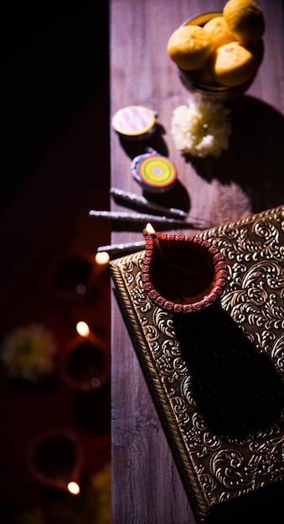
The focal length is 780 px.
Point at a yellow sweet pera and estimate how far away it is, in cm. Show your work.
Position in the image: (189, 47)
Endpoints: (183, 69), (196, 25)
Size in the image = √((196 - 183)² + (69 - 25)²) = 46 px
True size ≈ 4.2 cm
Distance = focal length × true size / size in the image = 780 × 4.2 / 46 = 71.2 cm
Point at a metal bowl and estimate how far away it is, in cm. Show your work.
Position in the image: (216, 88)
Endpoints: (203, 12), (224, 102)
Size in the image = √((224 - 203)² + (102 - 12)²) = 92 px
True size ≈ 8.7 cm
Distance = focal length × true size / size in the image = 780 × 8.7 / 92 = 73.8 cm
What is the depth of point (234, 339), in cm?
66.7
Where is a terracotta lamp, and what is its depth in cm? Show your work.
Position in the image: (182, 271)
Endpoints: (143, 233), (219, 296)
Size in the image = √((219 - 143)² + (296 - 233)²) = 99 px
True size ≈ 8.4 cm
Distance = focal length × true size / size in the image = 780 × 8.4 / 99 = 66.2 cm
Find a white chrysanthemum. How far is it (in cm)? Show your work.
Position in the image: (201, 128)
Endpoints: (171, 125), (230, 131)
Size in the image = √((230 - 171)² + (131 - 125)²) = 59 px
True size ≈ 5.8 cm
Distance = focal length × true size / size in the image = 780 × 5.8 / 59 = 76.7 cm
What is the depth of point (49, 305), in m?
1.04
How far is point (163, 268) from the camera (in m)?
0.67
